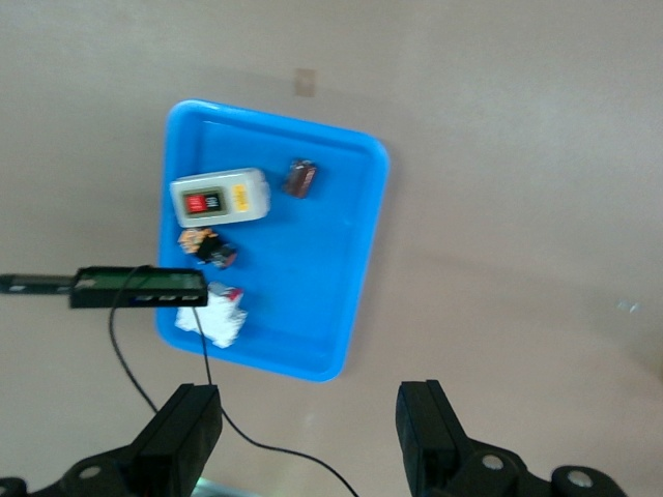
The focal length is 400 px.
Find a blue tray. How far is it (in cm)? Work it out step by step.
Location: (300, 264)
Edge pixels: (230, 360), (284, 117)
Apparent size = √((284 − 230)² + (360 − 117)²) = 249 px
True size ≈ 32.9 cm
Distance = focal length × true size / apparent size = 400 × 32.9 / 249 = 52.9 cm
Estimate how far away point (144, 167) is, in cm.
51.6
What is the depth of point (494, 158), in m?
0.463
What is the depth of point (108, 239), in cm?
55.5
